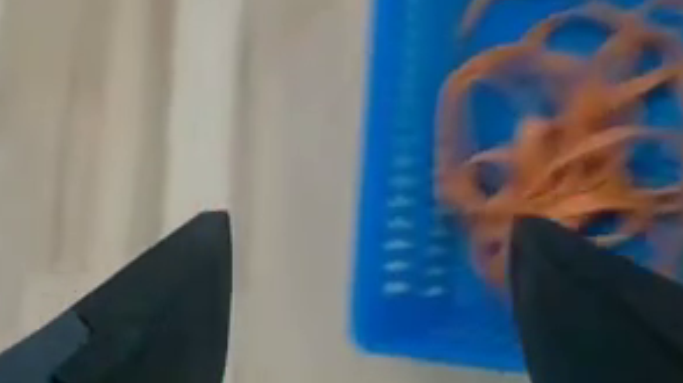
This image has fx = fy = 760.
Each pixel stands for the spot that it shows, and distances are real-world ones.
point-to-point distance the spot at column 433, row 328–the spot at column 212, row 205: 13 cm
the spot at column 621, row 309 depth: 8 cm
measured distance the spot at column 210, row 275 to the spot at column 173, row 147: 28 cm
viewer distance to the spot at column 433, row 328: 26 cm
